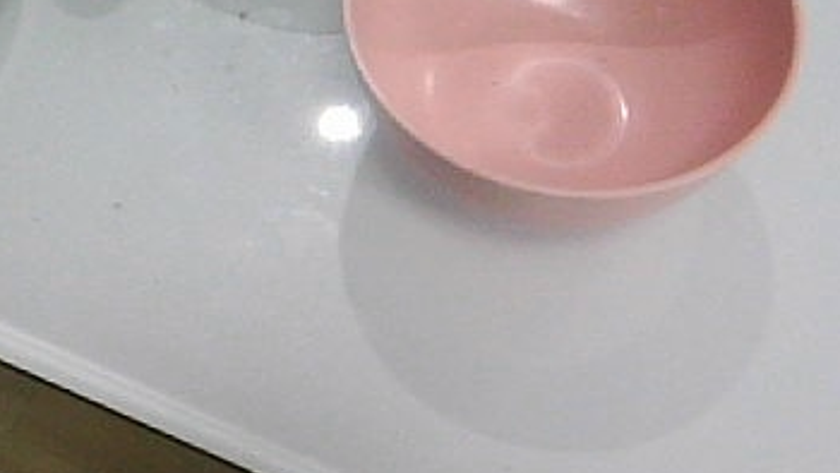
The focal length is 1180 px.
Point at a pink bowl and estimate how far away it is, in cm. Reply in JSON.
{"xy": [574, 18], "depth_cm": 40.6}
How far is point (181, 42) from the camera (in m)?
0.413
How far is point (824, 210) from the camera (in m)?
0.386
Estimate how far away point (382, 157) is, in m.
0.395
